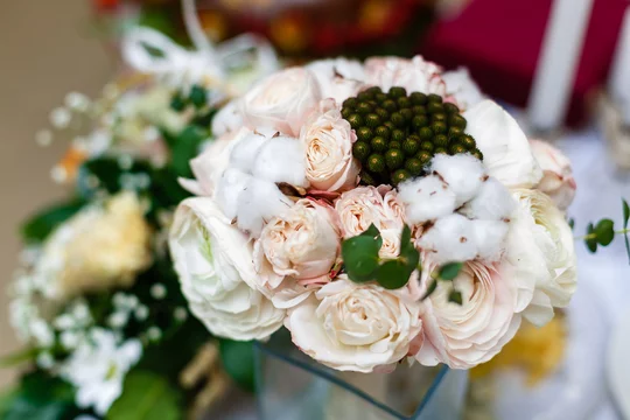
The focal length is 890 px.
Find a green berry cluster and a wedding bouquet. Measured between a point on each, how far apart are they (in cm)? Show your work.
Green berry cluster: pixel (404, 133), depth ≈ 49.9 cm
Wedding bouquet: pixel (376, 217), depth ≈ 46.7 cm
Gap in the image plane ≈ 5.0 cm
Depth gap = 49.9 - 46.7 = 3.2 cm
Distance = √(gap in the image plane² + depth gap²) = √(5.0² + 3.2²) = 5.9 cm
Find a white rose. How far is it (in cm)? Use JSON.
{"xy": [219, 273], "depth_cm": 50.0}
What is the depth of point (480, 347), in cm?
47.0
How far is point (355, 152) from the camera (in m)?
0.486
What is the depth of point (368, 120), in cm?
49.5
